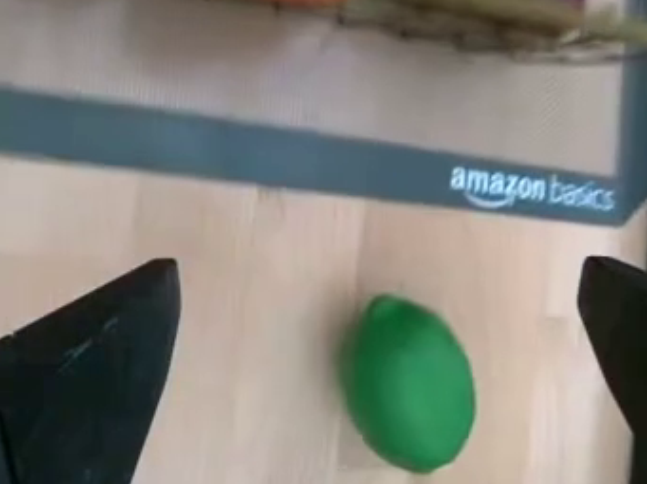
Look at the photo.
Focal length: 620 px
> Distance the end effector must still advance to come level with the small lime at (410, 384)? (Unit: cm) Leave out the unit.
8.0
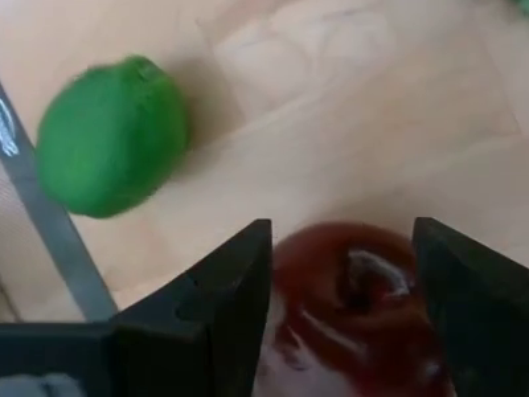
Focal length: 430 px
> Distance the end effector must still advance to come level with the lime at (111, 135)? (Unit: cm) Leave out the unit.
4.1
